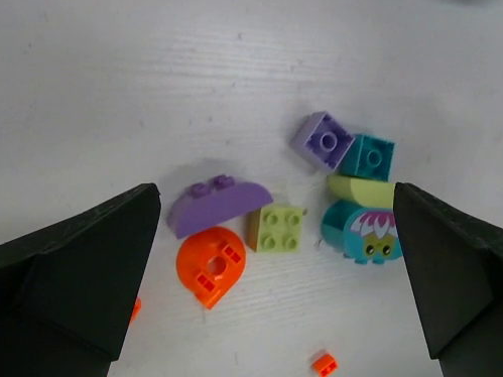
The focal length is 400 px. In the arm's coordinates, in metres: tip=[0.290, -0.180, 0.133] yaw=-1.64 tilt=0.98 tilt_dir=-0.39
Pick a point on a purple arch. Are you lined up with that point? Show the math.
Purple arch: pixel (218, 205)
Going straight down, the gripper lands at: (201, 176)
Offset right in the image ~ 0.004 m
Offset up in the image ~ -0.016 m
Image right, in the arm's axes = (cos(yaw), sin(yaw)) = (cos(-1.64), sin(-1.64)) = (-0.069, -0.998)
Image up, in the arm's axes = (-sin(yaw), cos(yaw)) = (0.998, -0.069)
Move = offset right * image right + offset up * image up = 0.004 * (-0.069, -0.998) + (-0.016) * (0.998, -0.069) = (-0.016, -0.003) m
New position = tip + move = (0.290, -0.180) + (-0.016, -0.003) = (0.274, -0.183) m
Length of the move = sqrt((-0.016)**2 + (-0.003)**2) = 0.016 m
Lined up (within 0.02 m)? 0.016 < 0.02, so yes
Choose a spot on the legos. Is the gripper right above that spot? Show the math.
Legos: pixel (284, 228)
Going straight down, the gripper lands at: (201, 176)
Offset right in the image ~ 0.054 m
Offset up in the image ~ -0.036 m
Image right, in the arm's axes = (cos(yaw), sin(yaw)) = (cos(-1.64), sin(-1.64)) = (-0.069, -0.998)
Image up, in the arm's axes = (-sin(yaw), cos(yaw)) = (0.998, -0.069)
Move = offset right * image right + offset up * image up = 0.054 * (-0.069, -0.998) + (-0.036) * (0.998, -0.069) = (-0.040, -0.051) m
New position = tip + move = (0.290, -0.180) + (-0.040, -0.051) = (0.250, -0.231) m
Length of the move = sqrt((-0.040)**2 + (-0.051)**2) = 0.065 m
Lined up (within 0.02 m)? 0.065 >= 0.02, so no
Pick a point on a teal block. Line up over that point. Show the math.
Teal block: pixel (362, 235)
Going straight down, the gripper lands at: (201, 176)
Offset right in the image ~ 0.109 m
Offset up in the image ~ -0.045 m
Image right, in the arm's axes = (cos(yaw), sin(yaw)) = (cos(-1.64), sin(-1.64)) = (-0.069, -0.998)
Image up, in the arm's axes = (-sin(yaw), cos(yaw)) = (0.998, -0.069)
Move = offset right * image right + offset up * image up = 0.109 * (-0.069, -0.998) + (-0.045) * (0.998, -0.069) = (-0.052, -0.106) m
New position = tip + move = (0.290, -0.180) + (-0.052, -0.106) = (0.238, -0.286) m
Length of the move = sqrt((-0.052)**2 + (-0.106)**2) = 0.118 m
Lined up already (within 0.02 m)? 0.118 >= 0.02, so no
